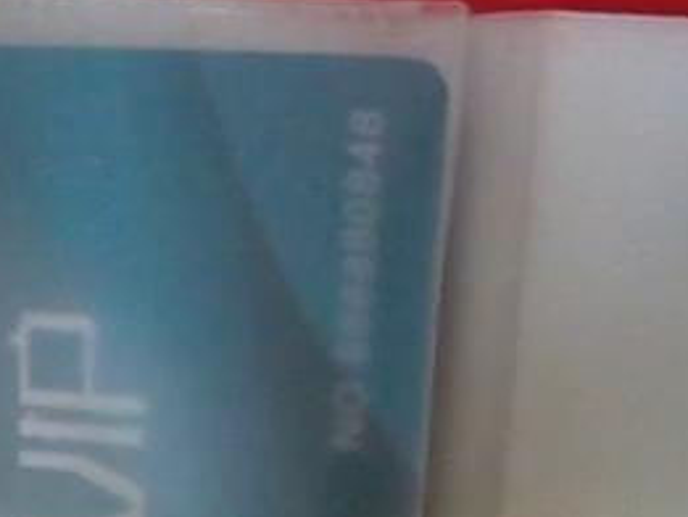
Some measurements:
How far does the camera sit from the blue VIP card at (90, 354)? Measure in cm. 9.1
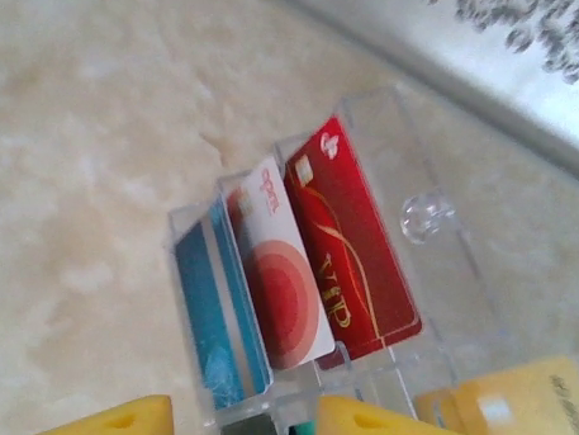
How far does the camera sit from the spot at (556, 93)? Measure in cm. 31.3
